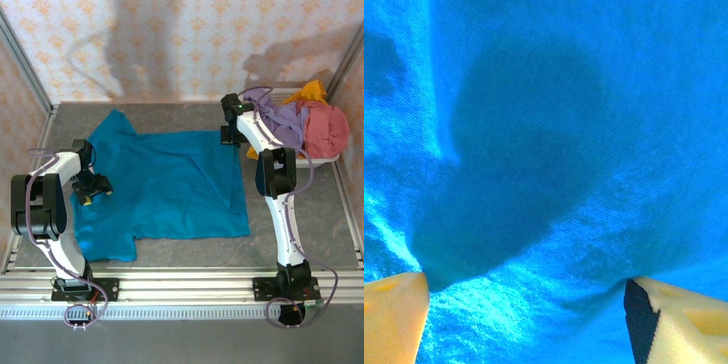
**Question:** what is distance of the teal cloth at (525, 136) to the camera
(Unit: mm) Number only.
**Answer:** 75

**Question:** Estimate how far from the lens point (513, 210) is. (Unit: mm) Number only.
**Answer:** 83

**Question:** What distance separates point (471, 55) from the camera (mm)? Number only.
**Answer:** 66

**Question:** How far from the camera would you say point (600, 280) is (mm)? Number only.
**Answer:** 98

